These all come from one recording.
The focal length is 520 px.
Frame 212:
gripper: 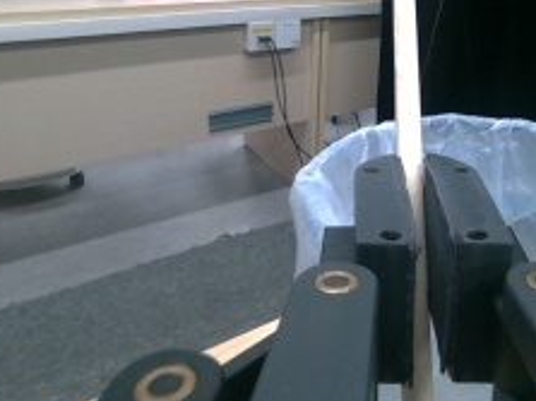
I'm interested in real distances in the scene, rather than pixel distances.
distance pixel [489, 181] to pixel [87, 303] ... 1.33 meters
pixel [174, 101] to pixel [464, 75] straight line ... 0.84 meters
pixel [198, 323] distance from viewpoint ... 1.43 meters
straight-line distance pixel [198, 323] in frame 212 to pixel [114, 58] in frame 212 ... 0.72 meters
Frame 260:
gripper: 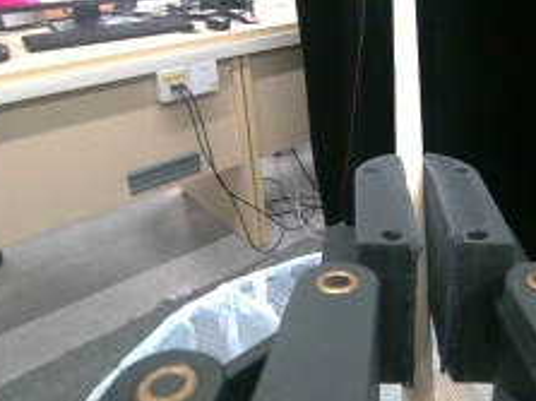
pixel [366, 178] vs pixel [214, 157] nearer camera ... pixel [366, 178]
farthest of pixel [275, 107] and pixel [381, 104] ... pixel [275, 107]
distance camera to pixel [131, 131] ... 1.45 meters
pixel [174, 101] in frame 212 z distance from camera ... 1.53 meters
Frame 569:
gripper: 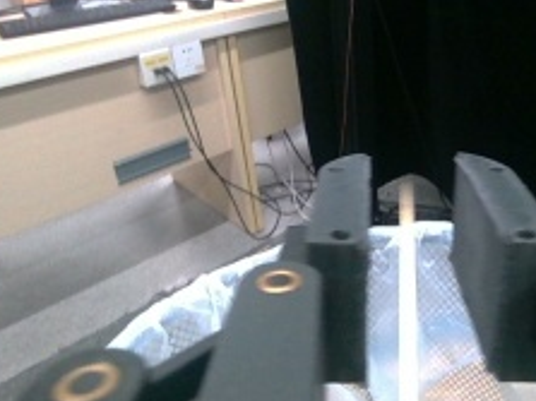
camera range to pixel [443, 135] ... 1.32 meters
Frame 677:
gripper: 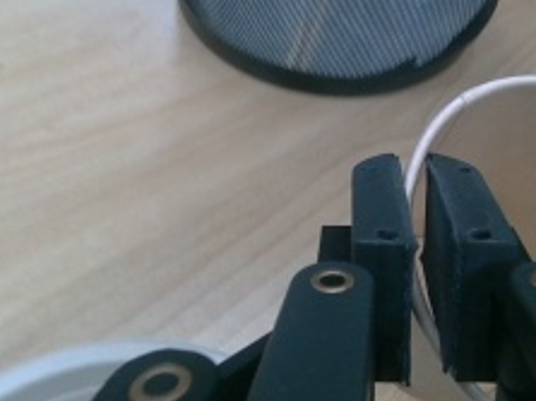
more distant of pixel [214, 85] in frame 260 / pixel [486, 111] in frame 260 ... pixel [214, 85] in frame 260
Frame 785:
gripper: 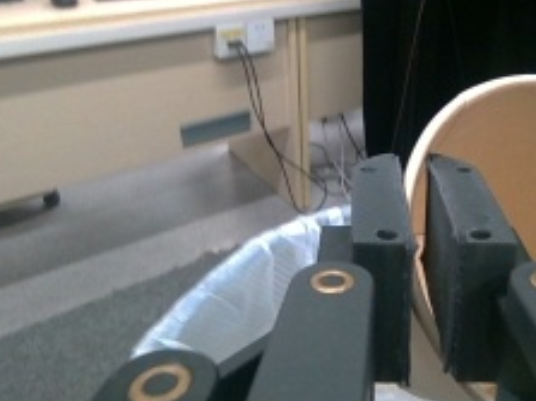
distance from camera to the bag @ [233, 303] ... 0.24 meters
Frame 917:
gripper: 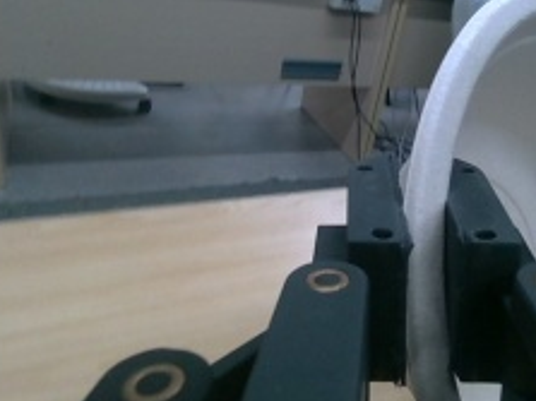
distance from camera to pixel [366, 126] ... 1.88 meters
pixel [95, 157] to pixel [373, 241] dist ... 1.82 meters
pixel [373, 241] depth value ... 0.08 meters
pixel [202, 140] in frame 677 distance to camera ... 0.26 meters
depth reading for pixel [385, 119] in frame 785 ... 1.45 meters
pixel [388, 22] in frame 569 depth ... 1.26 meters
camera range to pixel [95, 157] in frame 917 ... 1.80 meters
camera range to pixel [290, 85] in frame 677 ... 0.28 meters
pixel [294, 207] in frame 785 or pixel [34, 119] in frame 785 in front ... pixel [34, 119] in frame 785
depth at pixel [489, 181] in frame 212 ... 0.38 meters
